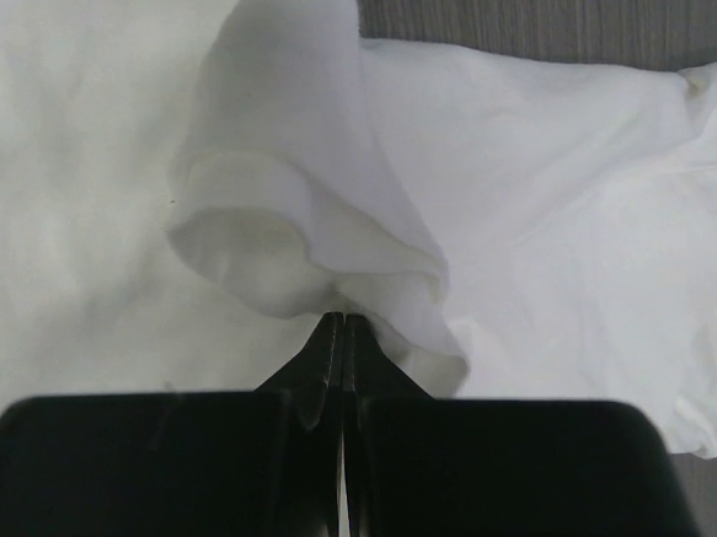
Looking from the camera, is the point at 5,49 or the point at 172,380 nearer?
the point at 5,49

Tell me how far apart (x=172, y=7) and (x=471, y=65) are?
0.101 m

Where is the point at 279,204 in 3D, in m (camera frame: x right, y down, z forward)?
(-0.024, -0.020, 0.148)

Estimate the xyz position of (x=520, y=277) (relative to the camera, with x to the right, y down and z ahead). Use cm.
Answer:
(6.9, 0.4, 20.5)

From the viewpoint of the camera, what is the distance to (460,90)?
0.171 metres

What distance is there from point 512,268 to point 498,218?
0.086 feet

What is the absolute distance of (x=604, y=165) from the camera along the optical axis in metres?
0.201

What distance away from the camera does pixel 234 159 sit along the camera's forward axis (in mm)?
147

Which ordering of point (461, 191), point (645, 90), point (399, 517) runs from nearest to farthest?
point (399, 517)
point (461, 191)
point (645, 90)

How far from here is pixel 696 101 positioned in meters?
0.218

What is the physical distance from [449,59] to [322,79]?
0.049 m

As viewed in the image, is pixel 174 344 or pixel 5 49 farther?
pixel 174 344

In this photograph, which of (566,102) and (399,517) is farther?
(566,102)

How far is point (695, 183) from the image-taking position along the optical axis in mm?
230

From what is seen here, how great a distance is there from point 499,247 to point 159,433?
175mm

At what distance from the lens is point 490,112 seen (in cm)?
17.5

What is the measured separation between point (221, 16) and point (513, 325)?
0.532 feet

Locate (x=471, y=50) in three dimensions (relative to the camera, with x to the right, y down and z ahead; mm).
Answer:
(41, -80, 175)

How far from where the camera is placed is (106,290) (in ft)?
0.464

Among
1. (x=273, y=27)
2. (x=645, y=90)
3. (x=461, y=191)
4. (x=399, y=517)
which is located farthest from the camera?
(x=645, y=90)

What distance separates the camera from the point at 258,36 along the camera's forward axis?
144 millimetres

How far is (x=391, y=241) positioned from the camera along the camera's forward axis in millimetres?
164

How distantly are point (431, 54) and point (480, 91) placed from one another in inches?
0.91
